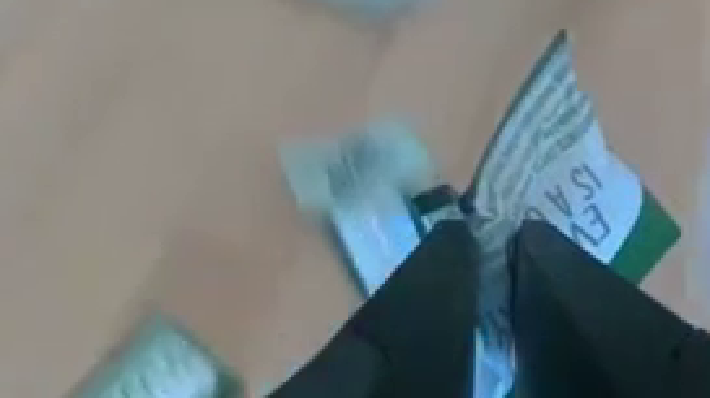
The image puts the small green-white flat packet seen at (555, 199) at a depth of 11 cm.
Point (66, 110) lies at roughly 34 cm from the camera.
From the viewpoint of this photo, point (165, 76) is 35 cm away.
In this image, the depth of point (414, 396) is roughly 6 cm.
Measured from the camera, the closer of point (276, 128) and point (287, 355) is point (287, 355).
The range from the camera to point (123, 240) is 31 cm.
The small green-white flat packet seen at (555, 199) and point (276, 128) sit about 25 cm from each other.
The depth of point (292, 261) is 32 cm.
